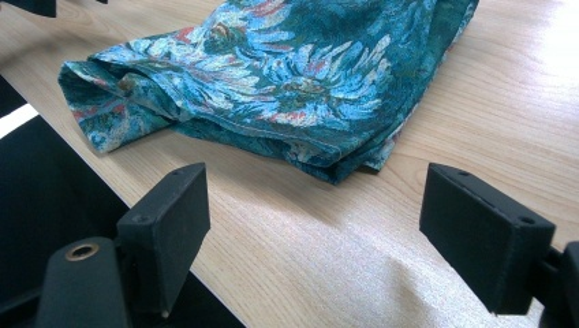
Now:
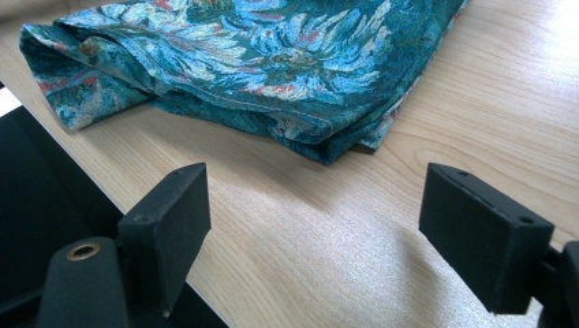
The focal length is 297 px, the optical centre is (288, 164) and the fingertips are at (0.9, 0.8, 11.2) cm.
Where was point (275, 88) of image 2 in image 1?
[287, 115]
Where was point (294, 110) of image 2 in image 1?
[306, 136]
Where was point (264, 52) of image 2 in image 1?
[275, 81]
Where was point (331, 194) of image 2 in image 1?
[340, 211]
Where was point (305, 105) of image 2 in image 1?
[316, 131]
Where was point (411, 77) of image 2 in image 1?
[410, 104]
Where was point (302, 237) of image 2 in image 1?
[314, 250]
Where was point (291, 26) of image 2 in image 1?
[299, 56]
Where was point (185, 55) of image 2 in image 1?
[206, 86]
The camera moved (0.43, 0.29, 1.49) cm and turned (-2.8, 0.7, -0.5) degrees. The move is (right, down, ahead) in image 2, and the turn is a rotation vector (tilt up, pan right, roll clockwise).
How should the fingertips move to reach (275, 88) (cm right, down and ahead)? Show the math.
Match in image 1: (287, 115)
Lens distortion: small
Without the rotation = (287, 115) rotated by (2.8, -0.7, 0.5) degrees = (284, 100)
Shift in y = 100 − 88 = 12 px
Pixels from centre = 100 − 164 = -64 px
Depth = (focal length × move down − pixels from centre × move ahead) ÷ shift = (297 × 0.29 − (-64) × 1.49) ÷ 12 = (86.13 − (-95.36)) ÷ 12 = 181.49 ÷ 12 = 15.1 cm
Right of the camera = (x − centre x) × depth ÷ focal length = (275 − 288) × 15.1 ÷ 297 = -0.7 cm
Down from the camera = (y − centre y) × depth ÷ focal length = (88 − 164) × 15.1 ÷ 297 = -3.9 cm
Offset = (right, down, depth) − fingertips = (-0.7, -3.9, 15.1) − (0.9, 0.8, 11.2) = (-1.6, -4.7, 3.9) cm
Between the fingers? no
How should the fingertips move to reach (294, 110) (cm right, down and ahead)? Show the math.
Match in image 1: (306, 136)
Lens distortion: small, but the point shifts too little to triangulate reliably
Depth by eye ≈ 12.4 cm
Right of the camera = (x − centre x) × depth ÷ focal length = (294 − 288) × 12.4 ÷ 297 = 0.3 cm
Down from the camera = (y − centre y) × depth ÷ focal length = (110 − 164) × 12.4 ÷ 297 = -2.3 cm
Offset = (right, down, depth) − fingertips = (0.3, -2.3, 12.4) − (0.9, 0.8, 11.2) = (-0.6, -3.1, 1.2) cm
Between the fingers? no
